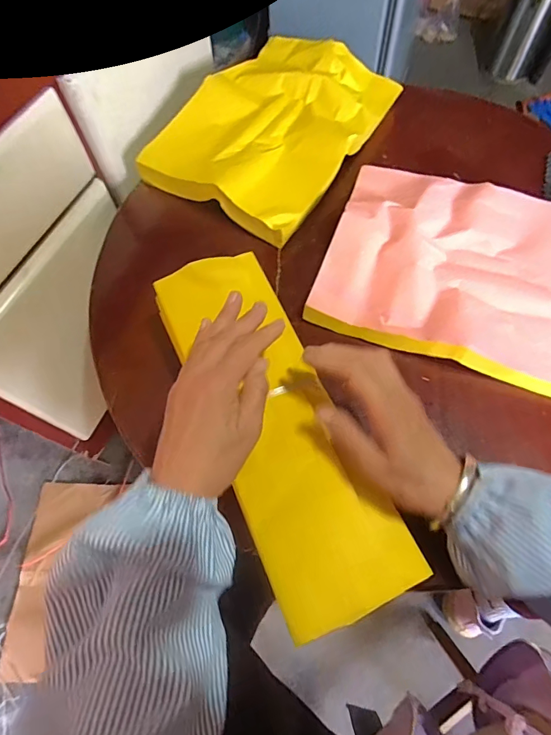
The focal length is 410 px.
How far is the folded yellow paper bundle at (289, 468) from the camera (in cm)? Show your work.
Edges: (173, 272), (366, 616)
True size: about 36.7 cm
Size in pixels = sqrt((366 - 173)^2 + (616 - 272)^2) = 394 px
Distance from the camera = focal length * true size / size in pixels = 410 * 36.7 / 394 = 38.2 cm
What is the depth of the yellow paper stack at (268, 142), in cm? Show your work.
Edges: (333, 39), (203, 202)
True size: about 30.7 cm
Size in pixels = sqrt((333 - 203)^2 + (202 - 39)^2) = 208 px
Distance from the camera = focal length * true size / size in pixels = 410 * 30.7 / 208 = 60.5 cm
